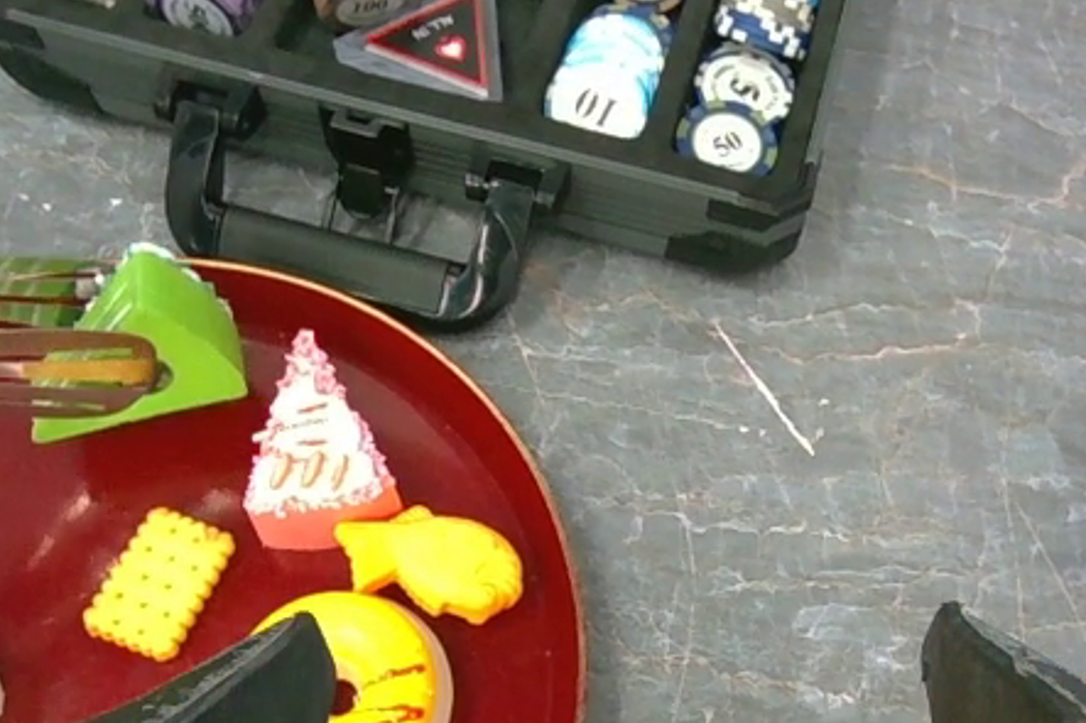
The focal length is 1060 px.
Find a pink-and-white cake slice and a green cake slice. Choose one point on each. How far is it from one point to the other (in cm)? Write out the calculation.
Pink-and-white cake slice: pixel (315, 447), depth ≈ 34.3 cm
Green cake slice: pixel (165, 334), depth ≈ 33.3 cm
Gap across the image ≈ 5.6 cm
Depth gap = 34.3 - 33.3 = 1.0 cm
Straight-line distance = √(gap across the image² + depth gap²) = √(5.6² + 1.0²) = 5.7 cm
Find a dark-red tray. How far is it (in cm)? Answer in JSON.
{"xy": [547, 662], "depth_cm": 35.5}
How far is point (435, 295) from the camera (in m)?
0.393
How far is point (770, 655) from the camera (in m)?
0.370
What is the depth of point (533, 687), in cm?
35.3
